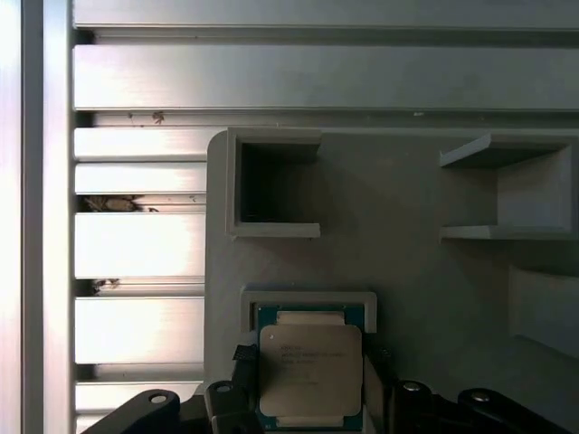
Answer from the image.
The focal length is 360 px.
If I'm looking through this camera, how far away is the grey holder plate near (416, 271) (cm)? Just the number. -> 16.4
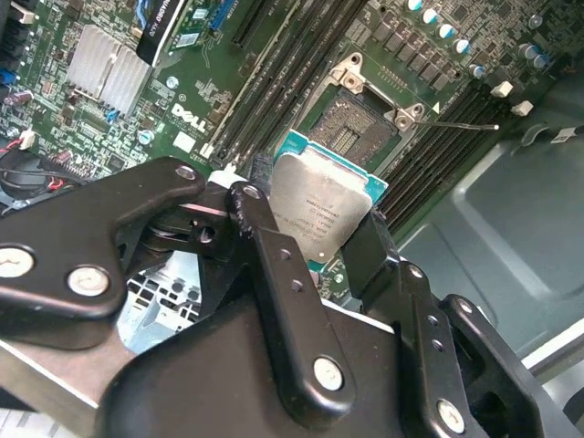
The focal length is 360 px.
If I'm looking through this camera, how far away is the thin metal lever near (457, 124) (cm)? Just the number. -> 25.2
